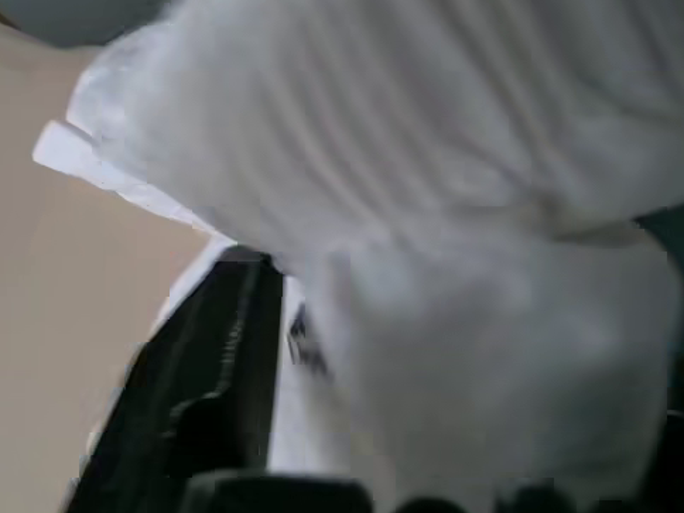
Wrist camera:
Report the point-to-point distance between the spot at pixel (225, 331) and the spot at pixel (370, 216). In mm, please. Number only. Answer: 23
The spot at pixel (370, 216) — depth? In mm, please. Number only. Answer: 72
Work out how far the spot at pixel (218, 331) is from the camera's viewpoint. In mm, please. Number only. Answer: 70
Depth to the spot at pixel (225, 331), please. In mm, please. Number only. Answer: 70
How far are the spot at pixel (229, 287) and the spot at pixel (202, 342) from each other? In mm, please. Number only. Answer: 8
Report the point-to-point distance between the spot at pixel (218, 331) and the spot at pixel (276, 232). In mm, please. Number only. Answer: 16
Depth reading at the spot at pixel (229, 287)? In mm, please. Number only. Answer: 71
